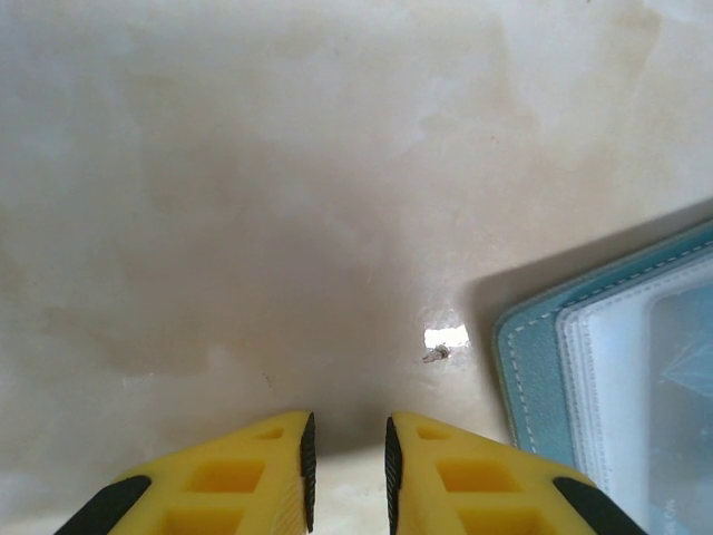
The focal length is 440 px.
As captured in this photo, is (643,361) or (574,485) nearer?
(574,485)

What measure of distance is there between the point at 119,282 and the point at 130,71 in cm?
3.5

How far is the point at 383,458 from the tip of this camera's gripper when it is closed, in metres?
0.012

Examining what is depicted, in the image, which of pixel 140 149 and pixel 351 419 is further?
pixel 351 419

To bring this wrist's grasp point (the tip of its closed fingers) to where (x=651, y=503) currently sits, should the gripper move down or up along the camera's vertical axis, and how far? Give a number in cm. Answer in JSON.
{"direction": "down", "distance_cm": 2.4}

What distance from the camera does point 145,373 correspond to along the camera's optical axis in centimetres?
8.2

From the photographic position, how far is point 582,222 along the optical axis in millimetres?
90

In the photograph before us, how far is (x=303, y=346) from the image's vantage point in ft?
0.284

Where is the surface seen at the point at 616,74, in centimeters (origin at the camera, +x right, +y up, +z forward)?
(5.0, 3.7, 8.2)

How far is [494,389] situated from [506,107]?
6.0 centimetres

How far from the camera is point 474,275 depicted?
89 mm

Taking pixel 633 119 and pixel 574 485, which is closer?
pixel 574 485

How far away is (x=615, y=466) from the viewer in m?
0.102

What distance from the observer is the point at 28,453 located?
0.272 ft

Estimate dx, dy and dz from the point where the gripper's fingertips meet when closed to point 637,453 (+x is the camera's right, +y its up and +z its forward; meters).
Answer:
(0.067, -0.009, 0.009)

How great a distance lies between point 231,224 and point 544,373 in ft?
0.229

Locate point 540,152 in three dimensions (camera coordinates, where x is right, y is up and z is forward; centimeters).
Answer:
(3.7, 2.3, 8.3)

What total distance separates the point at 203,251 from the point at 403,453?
4.9 centimetres

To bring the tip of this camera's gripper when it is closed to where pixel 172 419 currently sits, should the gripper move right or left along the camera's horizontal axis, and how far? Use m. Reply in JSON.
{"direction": "left", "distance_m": 0.036}

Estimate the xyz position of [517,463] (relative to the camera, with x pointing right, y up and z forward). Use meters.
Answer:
(0.026, -0.030, 0.068)

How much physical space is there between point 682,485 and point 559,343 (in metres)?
0.059

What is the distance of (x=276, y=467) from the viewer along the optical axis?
66 millimetres

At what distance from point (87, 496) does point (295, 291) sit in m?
0.060

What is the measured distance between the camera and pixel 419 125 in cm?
7.8

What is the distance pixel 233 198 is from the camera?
0.249 ft
